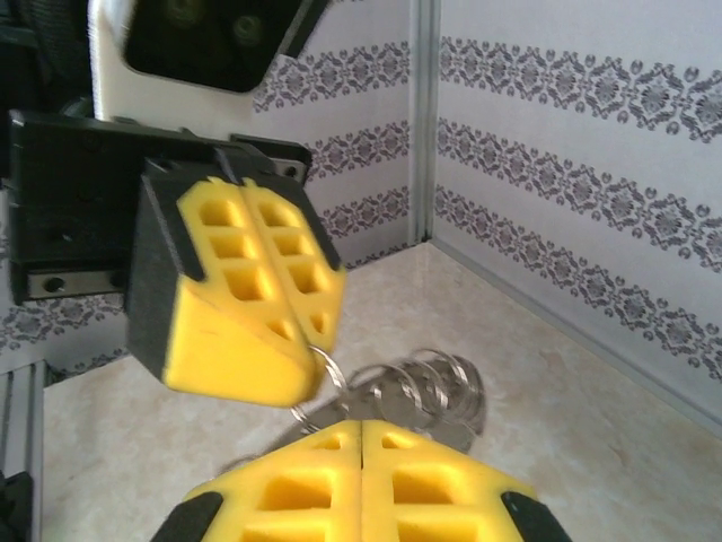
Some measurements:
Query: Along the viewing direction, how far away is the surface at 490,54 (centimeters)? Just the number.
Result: 68.3
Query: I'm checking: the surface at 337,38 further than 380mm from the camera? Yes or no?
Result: yes
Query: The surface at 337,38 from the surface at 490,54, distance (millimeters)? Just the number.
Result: 240
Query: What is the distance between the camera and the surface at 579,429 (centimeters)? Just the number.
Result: 53.9
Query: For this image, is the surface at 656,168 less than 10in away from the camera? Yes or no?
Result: no
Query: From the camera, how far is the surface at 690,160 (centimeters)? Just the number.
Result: 49.4
